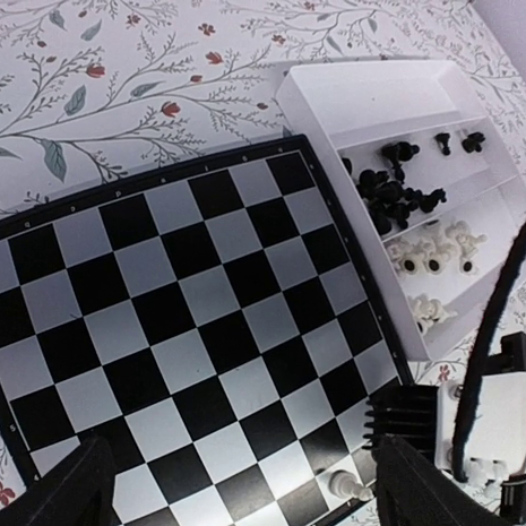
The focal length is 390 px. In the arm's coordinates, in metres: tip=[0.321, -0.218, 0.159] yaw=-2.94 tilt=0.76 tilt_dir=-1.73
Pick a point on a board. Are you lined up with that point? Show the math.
Board: at (187, 313)
Where the gripper would land if it went straight down: (172, 408)
Error right in the image ≈ 0.008 m
Error up in the image ≈ 0.060 m
Image right, in the arm's axes = (cos(yaw), sin(yaw)) = (cos(-2.94), sin(-2.94)) = (-0.980, -0.200)
Image up, in the arm's axes = (-sin(yaw), cos(yaw)) = (0.200, -0.980)
Move = error right × image right + error up × image up = 0.008 × (-0.980, -0.200) + 0.060 × (0.200, -0.980) = (0.004, -0.060) m
Target = tip + move = (0.321, -0.218) + (0.004, -0.060) = (0.325, -0.278) m
Length of the move = √(0.004² + (-0.060)²) = 0.060 m
Lined up (within 0.02 m)? 0.060 ≥ 0.02, so no
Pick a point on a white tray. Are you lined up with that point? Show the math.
White tray: at (353, 108)
Where the gripper would land if it went straight down: (172, 408)
Error right in the image ≈ 0.162 m
Error up in the image ≈ 0.264 m
Image right, in the arm's axes = (cos(yaw), sin(yaw)) = (cos(-2.94), sin(-2.94)) = (-0.980, -0.200)
Image up, in the arm's axes = (-sin(yaw), cos(yaw)) = (0.200, -0.980)
Move = error right × image right + error up × image up = 0.162 × (-0.980, -0.200) + 0.264 × (0.200, -0.980) = (-0.106, -0.291) m
Target = tip + move = (0.321, -0.218) + (-0.106, -0.291) = (0.215, -0.509) m
Length of the move = √((-0.106)² + (-0.291)²) = 0.310 m
Lined up (within 0.02 m)? 0.310 ≥ 0.02, so no
